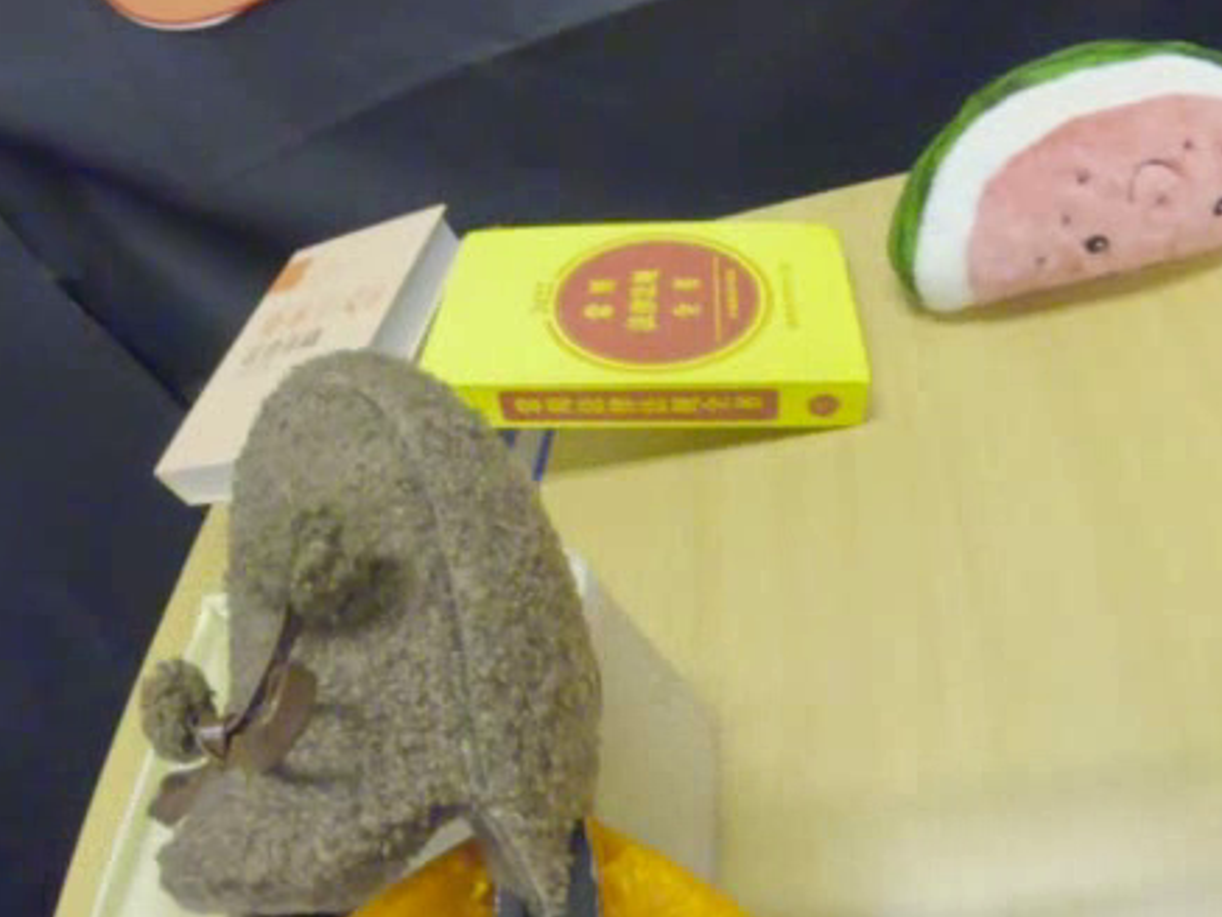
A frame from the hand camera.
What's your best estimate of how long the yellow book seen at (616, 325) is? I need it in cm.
25.6

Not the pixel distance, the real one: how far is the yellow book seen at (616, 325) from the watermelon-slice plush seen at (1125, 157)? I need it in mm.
330

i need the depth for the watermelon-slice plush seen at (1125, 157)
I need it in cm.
43.3

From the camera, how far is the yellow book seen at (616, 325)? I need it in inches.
20.8

